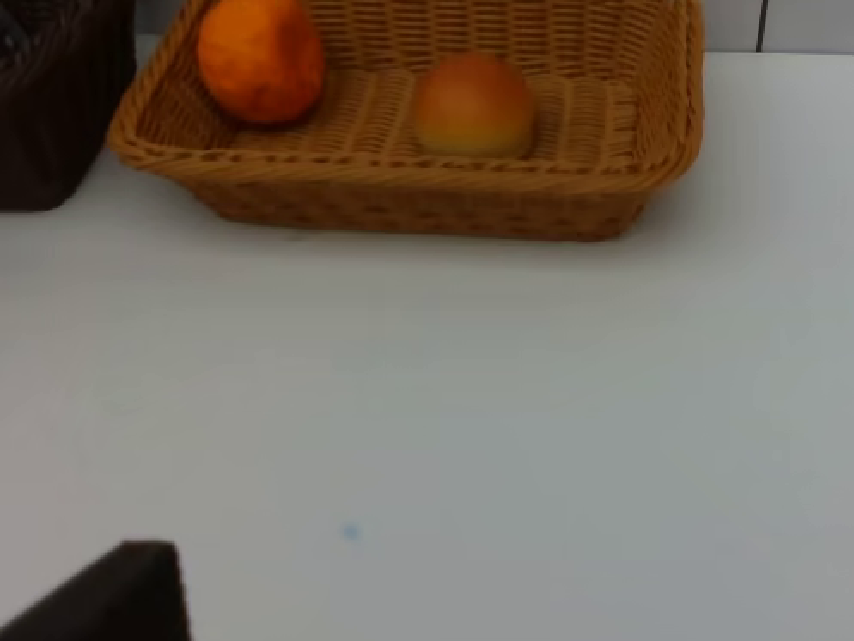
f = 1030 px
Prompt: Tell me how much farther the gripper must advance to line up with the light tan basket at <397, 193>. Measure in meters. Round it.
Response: Estimated 0.39 m.

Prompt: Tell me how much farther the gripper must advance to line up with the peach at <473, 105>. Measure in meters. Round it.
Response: Estimated 0.45 m.

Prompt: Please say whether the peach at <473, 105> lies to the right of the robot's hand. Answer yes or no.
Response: No

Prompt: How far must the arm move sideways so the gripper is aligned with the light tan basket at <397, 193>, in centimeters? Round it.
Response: Should be 8 cm to the left.

